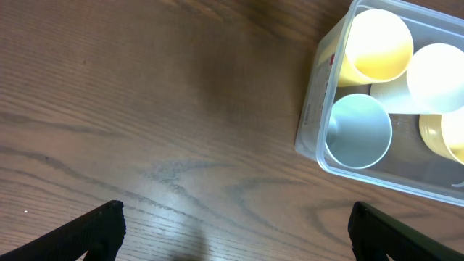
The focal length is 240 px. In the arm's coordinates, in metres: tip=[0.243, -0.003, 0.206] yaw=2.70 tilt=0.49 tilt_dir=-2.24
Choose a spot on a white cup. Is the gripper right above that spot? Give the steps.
White cup: at (359, 131)
Where the gripper would land: (212, 160)
Offset right in the image ≈ 0.172 m
Offset up in the image ≈ 0.038 m
Image right, in the arm's axes = (cos(yaw), sin(yaw)) = (cos(2.70), sin(2.70)) = (-0.904, 0.427)
Image up, in the arm's axes = (-sin(yaw), cos(yaw)) = (-0.427, -0.904)
Move = offset right · image right + offset up · image up = 0.172 · (-0.904, 0.427) + 0.038 · (-0.427, -0.904) = (-0.172, 0.039) m
Goal = tip + move = (0.243, -0.003) + (-0.172, 0.039) = (0.071, 0.036) m
Distance to move = √((-0.172)² + 0.039²) = 0.176 m
Lined up (within 0.02 m)? 0.176 ≥ 0.02, so no
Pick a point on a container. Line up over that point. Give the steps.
Container: at (413, 171)
Where the gripper would land: (212, 160)
Offset right in the image ≈ 0.291 m
Offset up in the image ≈ -0.017 m
Image right, in the arm's axes = (cos(yaw), sin(yaw)) = (cos(2.70), sin(2.70)) = (-0.904, 0.427)
Image up, in the arm's axes = (-sin(yaw), cos(yaw)) = (-0.427, -0.904)
Move = offset right · image right + offset up · image up = 0.291 · (-0.904, 0.427) + (-0.017) · (-0.427, -0.904) = (-0.256, 0.140) m
Goal = tip + move = (0.243, -0.003) + (-0.256, 0.140) = (-0.013, 0.137) m
Distance to move = √((-0.256)² + 0.140²) = 0.292 m
Lined up to begin with (within 0.02 m)? 0.292 ≥ 0.02, so no
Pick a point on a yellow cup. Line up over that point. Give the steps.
Yellow cup: at (379, 50)
Where the gripper would land: (212, 160)
Offset right in the image ≈ 0.187 m
Offset up in the image ≈ 0.131 m
Image right, in the arm's axes = (cos(yaw), sin(yaw)) = (cos(2.70), sin(2.70)) = (-0.904, 0.427)
Image up, in the arm's axes = (-sin(yaw), cos(yaw)) = (-0.427, -0.904)
Move = offset right · image right + offset up · image up = 0.187 · (-0.904, 0.427) + 0.131 · (-0.427, -0.904) = (-0.225, -0.039) m
Goal = tip + move = (0.243, -0.003) + (-0.225, -0.039) = (0.018, -0.042) m
Distance to move = √((-0.225)² + (-0.039)²) = 0.228 m
Lined up to begin with (within 0.02 m)? 0.228 ≥ 0.02, so no
